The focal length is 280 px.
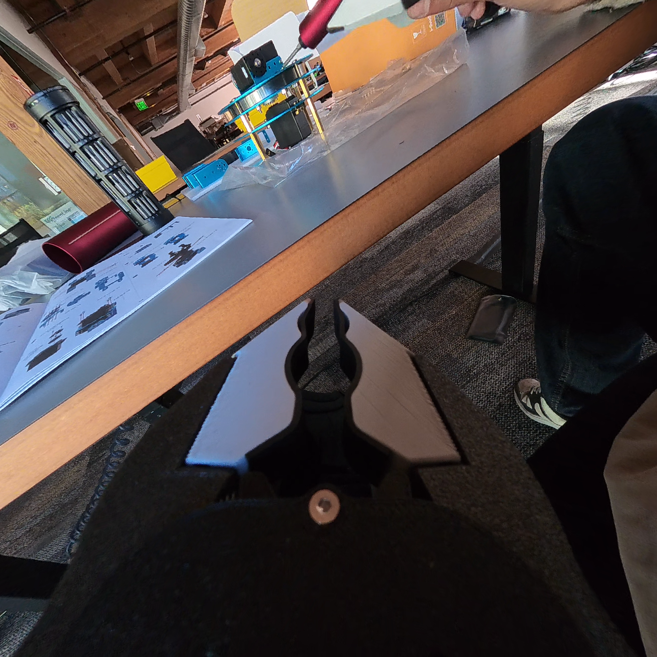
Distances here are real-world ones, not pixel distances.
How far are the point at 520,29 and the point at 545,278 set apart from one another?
32.7 cm

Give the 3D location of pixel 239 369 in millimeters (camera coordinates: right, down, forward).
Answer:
(-29, 13, 89)

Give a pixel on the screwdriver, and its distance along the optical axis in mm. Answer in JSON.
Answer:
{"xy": [316, 21], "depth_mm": 234}

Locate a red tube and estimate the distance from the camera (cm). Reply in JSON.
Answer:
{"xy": [85, 242], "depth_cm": 45.7}

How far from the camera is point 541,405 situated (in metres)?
0.67

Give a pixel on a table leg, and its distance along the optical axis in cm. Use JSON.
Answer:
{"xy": [519, 217], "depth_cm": 77.2}

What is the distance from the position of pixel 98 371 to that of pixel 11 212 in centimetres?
472.3

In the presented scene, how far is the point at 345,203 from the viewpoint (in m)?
0.17

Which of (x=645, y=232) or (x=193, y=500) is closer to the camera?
(x=193, y=500)

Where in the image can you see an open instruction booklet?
[117, 281]

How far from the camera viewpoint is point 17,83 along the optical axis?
173.0 cm

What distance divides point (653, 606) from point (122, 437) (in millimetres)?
1113

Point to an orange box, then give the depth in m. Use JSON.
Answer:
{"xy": [384, 46], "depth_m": 0.518}

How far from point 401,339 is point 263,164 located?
0.91 metres

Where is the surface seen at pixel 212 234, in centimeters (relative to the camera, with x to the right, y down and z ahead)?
(-10.7, -8.7, 25.5)

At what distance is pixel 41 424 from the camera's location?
0.481ft

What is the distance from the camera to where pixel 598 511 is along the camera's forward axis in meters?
0.20

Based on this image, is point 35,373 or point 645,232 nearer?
point 35,373

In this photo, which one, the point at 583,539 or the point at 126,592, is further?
the point at 583,539

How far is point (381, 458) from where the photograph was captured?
0.07m

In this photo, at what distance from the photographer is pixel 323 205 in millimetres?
183

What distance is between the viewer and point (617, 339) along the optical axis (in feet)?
1.40
